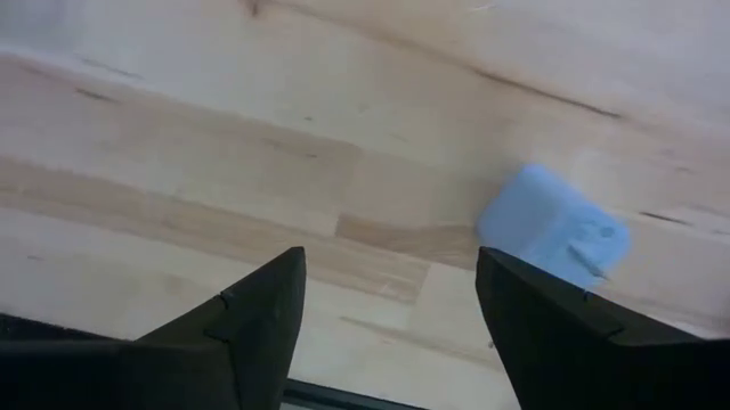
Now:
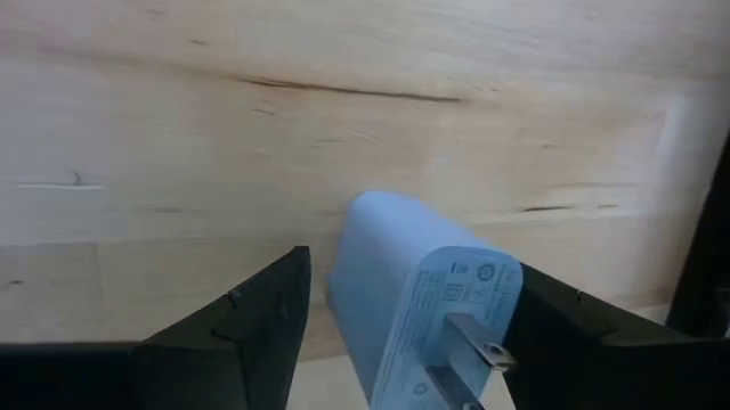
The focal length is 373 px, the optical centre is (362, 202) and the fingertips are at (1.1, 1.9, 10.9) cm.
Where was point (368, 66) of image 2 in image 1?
[559, 78]
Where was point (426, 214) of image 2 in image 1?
[570, 188]
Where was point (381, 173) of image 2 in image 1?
[544, 153]
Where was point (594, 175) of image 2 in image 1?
[717, 204]
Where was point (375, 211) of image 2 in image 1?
[535, 176]
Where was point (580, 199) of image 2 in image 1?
[699, 220]
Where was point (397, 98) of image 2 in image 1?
[572, 104]
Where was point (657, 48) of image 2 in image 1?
out of view
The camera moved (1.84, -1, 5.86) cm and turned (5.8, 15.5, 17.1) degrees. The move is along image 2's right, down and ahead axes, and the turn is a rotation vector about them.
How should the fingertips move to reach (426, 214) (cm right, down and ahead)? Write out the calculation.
Match in image 1: (570, 188)
Lens distortion: small
Corrected for the turn = (570, 188) rotated by (-5.8, -15.5, -17.1) degrees = (447, 185)
Parallax in y = 185 - 214 = -29 px
Pixels from centre = 185 - 202 = -17 px
Depth = (focal length * move down - pixels from centre * move ahead) / parallax = (373 * (-1) - (-17) * 5.86) / (-29) = (-373 - (-99.62)) / (-29) = -273.38 / (-29) = 9.4 cm
Right of the camera = (x - centre x) * depth / focal length = (426 - 362) * 9.4 / 373 = 1.6 cm
Down from the camera = (y - centre y) * depth / focal length = (214 - 202) * 9.4 / 373 = 0.3 cm
Offset = (right, down, depth) - fingertips = (1.6, 0.3, 9.4) - (1.1, 1.9, 10.9) = (0.5, -1.6, -1.5) cm
Would the fingertips close on that exact spot? no
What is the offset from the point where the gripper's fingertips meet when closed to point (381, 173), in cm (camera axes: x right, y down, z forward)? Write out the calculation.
Match in image 1: (544, 153)
Lens distortion: small
Corrected for the turn = (544, 153) rotated by (-5.8, -15.5, -17.1) degrees = (417, 161)
Parallax in x = 417 - 381 = 36 px
Pixels from centre = 417 - 362 = 55 px
Depth = (focal length * move right - pixels from centre * move ahead) / parallax = (373 * 1.84 - 55 * 5.86) / 36 = (686.32 - 322.3) / 36 = 364.02 / 36 = 10.1 cm
Right of the camera = (x - centre x) * depth / focal length = (381 - 362) * 10.1 / 373 = 0.5 cm
Down from the camera = (y - centre y) * depth / focal length = (173 - 202) * 10.1 / 373 = -0.8 cm
Offset = (right, down, depth) - fingertips = (0.5, -0.8, 10.1) - (1.1, 1.9, 10.9) = (-0.6, -2.7, -0.8) cm
Would the fingertips close on that exact spot? no
